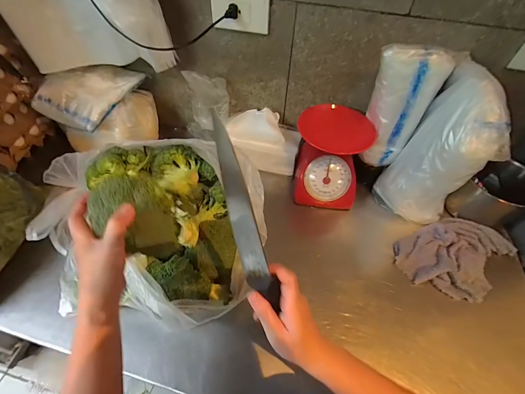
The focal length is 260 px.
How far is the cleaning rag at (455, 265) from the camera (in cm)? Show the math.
Edges: (393, 249), (491, 286)
True size ≈ 21.6 cm
Size in the image = √((491 − 393)² + (286 − 249)²) = 105 px
Depth = focal length × true size ÷ size in the image = 260 × 21.6 ÷ 105 = 53.5 cm
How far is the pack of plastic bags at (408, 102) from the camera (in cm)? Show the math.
Edges: (414, 44), (384, 166)
True size ≈ 25.6 cm
Size in the image = √((414 − 384)² + (166 − 44)²) = 126 px
Depth = focal length × true size ÷ size in the image = 260 × 25.6 ÷ 126 = 52.8 cm
